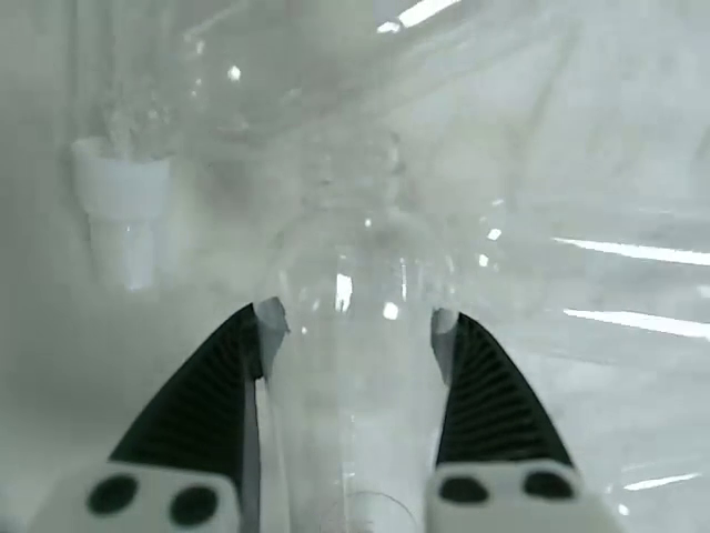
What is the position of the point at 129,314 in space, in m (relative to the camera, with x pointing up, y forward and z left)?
(-0.019, 0.168, 0.073)

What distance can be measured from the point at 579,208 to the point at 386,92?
65 mm

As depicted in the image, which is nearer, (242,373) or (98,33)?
(242,373)

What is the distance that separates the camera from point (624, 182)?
143 mm

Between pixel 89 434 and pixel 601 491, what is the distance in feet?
0.61

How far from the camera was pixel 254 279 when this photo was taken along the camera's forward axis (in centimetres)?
16.0

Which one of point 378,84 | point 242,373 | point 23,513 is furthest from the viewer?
point 23,513

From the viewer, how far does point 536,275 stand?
6.04 inches

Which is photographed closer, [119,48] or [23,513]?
[119,48]

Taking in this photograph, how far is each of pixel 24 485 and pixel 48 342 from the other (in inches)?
2.65

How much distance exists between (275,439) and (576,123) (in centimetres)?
13.8

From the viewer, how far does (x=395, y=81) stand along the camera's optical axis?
139mm

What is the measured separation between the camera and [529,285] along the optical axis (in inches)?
6.09

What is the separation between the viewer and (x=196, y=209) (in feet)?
0.51

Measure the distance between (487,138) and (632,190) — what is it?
4.4cm

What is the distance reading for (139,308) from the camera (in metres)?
0.17

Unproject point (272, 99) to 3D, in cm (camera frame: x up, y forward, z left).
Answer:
(4.5, 14.3, 2.2)

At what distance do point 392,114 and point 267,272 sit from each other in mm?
61

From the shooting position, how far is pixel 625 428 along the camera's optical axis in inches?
6.60

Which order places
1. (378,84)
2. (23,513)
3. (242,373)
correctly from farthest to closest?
1. (23,513)
2. (378,84)
3. (242,373)

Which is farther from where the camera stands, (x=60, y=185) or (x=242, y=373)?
(x=60, y=185)

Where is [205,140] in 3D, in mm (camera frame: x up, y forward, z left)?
(35, 148, 42)

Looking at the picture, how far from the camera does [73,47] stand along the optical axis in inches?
5.62
